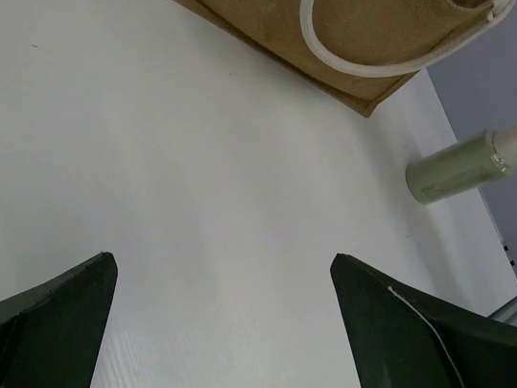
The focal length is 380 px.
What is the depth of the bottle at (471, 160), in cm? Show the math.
Actual size ~ 6.1 cm
Edges: (465, 142), (480, 184)
Size in the image = sqrt((480 - 465)**2 + (184 - 142)**2) = 45 px
Depth = focal length * actual size / size in the image = 380 * 6.1 / 45 = 51.5 cm
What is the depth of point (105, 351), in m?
0.288
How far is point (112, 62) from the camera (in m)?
0.369
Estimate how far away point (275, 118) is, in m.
0.464
